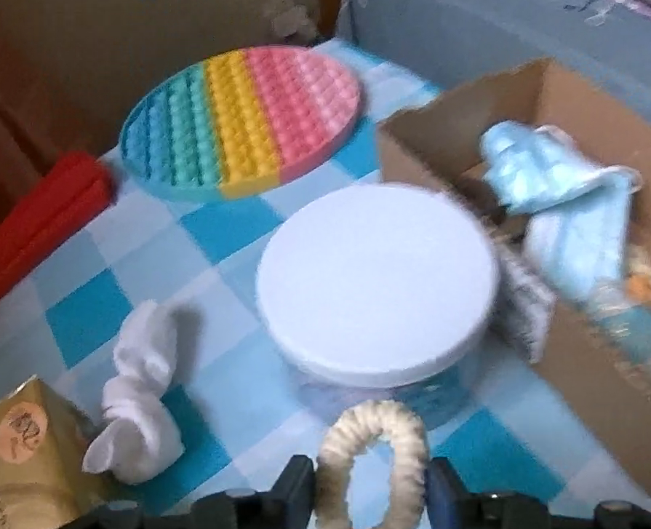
Tell me the distance between the camera and the spot at (x=112, y=185). Answer: roughly 0.393 meters
From where this photo was taken, how far away is the spot at (x=197, y=430)? Answer: roughly 0.260 meters
I'm trying to figure out how much farther back the spot at (x=529, y=180) is than the spot at (x=110, y=446). Any idea? Answer: roughly 0.045 meters
